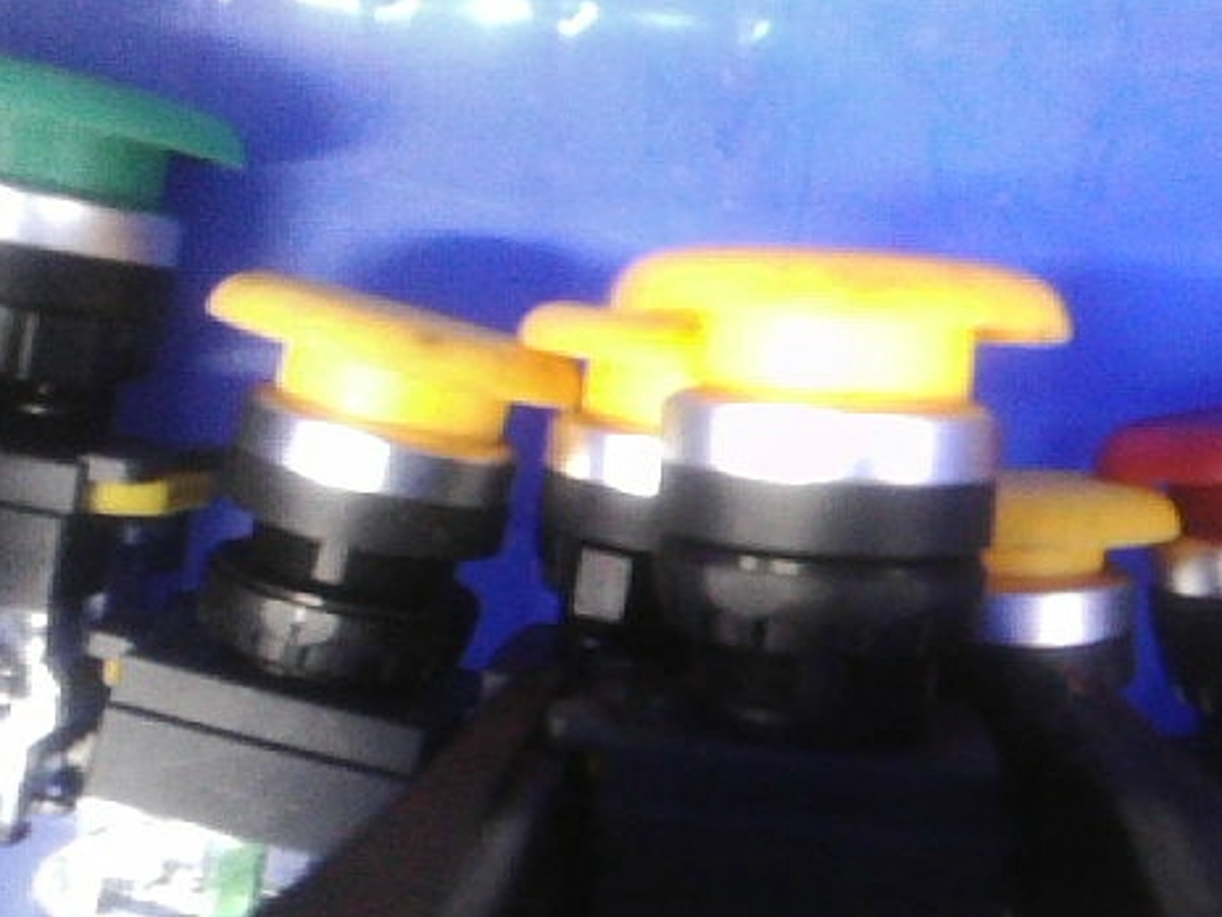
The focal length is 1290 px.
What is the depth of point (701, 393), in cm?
10.1
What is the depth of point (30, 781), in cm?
13.2
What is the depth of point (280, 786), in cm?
12.6
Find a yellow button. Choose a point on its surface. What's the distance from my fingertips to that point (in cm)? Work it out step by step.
Where the fingertips would meet: pixel (787, 834), depth ≈ 11.6 cm
Yellow button: pixel (417, 375), depth ≈ 12.4 cm
Forward = object depth - fingertip depth = 12.4 - 11.6 = 0.8 cm
Right of the fingertips ≈ -3.5 cm
Down from the fingertips ≈ -4.2 cm
Total distance = √(forward² + right² + down²) = √(0.8² + (-3.5)² + (-4.2)²) = 5.5 cm
